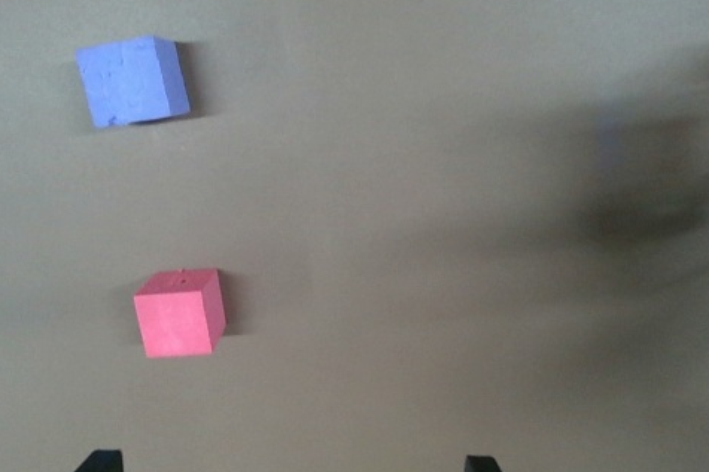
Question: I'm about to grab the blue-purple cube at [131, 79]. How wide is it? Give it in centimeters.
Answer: 7.8 centimeters

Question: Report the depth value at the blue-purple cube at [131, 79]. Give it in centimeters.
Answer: 43.5 centimeters

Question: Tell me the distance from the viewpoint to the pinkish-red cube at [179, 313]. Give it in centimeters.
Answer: 49.6 centimeters

